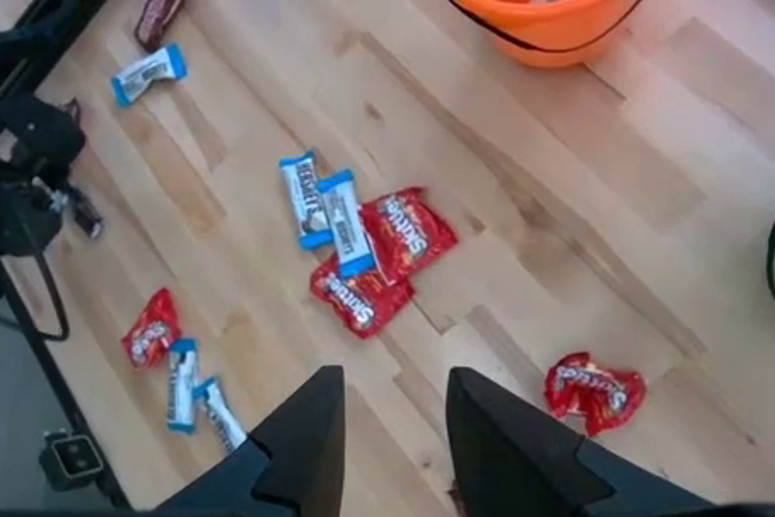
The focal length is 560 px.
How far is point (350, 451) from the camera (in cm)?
48.9
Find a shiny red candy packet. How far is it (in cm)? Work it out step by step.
Pixel: (596, 393)
Edge pixels: (546, 377), (633, 412)
Apparent size = √((633 − 546)² + (412 − 377)²) = 94 px
Physical size ≈ 6.4 cm
Distance = focal length × physical size / apparent size = 560 × 6.4 / 94 = 38.1 cm
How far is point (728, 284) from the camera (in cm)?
39.3
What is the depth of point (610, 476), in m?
0.064
